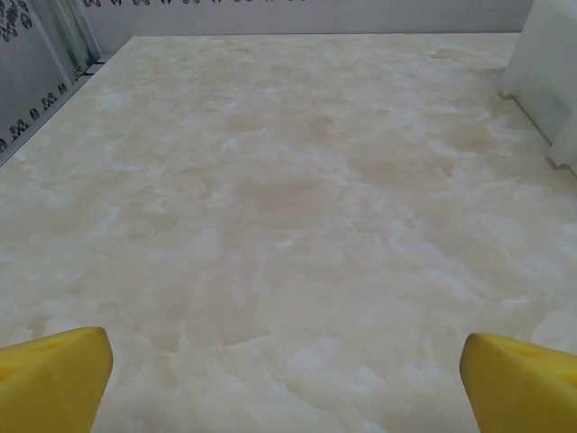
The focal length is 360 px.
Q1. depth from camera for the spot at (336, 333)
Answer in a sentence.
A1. The spot at (336, 333) is at a depth of 165 millimeters.

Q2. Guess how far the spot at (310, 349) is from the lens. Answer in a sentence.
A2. The range from the camera to the spot at (310, 349) is 161 millimeters.

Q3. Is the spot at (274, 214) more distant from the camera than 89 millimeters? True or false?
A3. true

